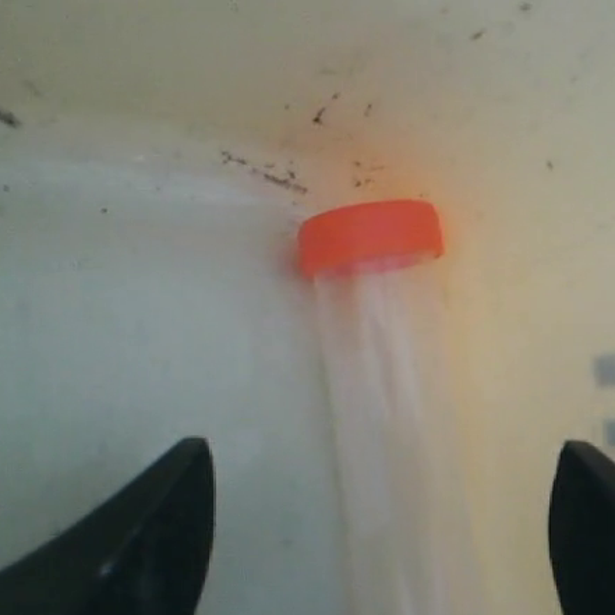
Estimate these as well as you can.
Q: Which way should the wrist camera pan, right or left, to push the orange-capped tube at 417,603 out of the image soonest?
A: Left
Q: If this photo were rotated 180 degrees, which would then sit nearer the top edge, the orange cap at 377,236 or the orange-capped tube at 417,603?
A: The orange-capped tube
